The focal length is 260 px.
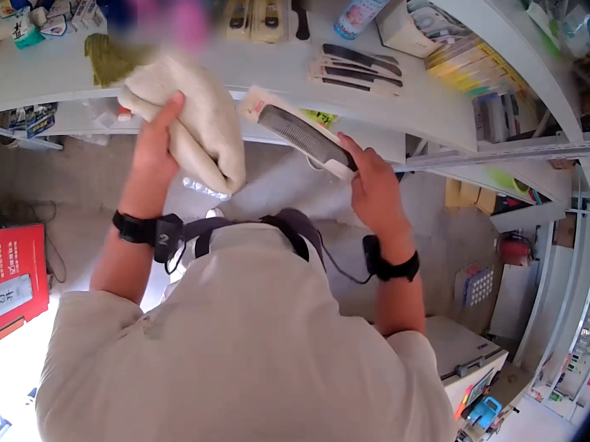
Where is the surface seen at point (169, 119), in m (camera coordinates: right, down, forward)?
(-0.156, -0.130, 0.283)

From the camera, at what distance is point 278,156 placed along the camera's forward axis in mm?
1310

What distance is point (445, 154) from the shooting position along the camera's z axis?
2.742ft

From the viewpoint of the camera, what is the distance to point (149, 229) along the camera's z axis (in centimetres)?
31.1

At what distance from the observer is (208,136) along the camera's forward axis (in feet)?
0.97

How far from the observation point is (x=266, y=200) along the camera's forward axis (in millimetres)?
1389

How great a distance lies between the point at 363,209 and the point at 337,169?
0.252ft

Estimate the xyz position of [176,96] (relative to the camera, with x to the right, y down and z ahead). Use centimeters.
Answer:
(-14.2, -15.6, 27.0)

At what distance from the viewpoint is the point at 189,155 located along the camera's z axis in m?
0.31

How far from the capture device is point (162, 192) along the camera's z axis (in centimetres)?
32.5

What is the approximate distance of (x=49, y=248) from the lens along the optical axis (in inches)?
40.83

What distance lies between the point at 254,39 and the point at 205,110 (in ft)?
1.03

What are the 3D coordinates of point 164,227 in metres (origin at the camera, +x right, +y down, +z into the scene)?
(-0.176, 0.009, 0.319)

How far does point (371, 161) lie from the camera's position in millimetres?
382
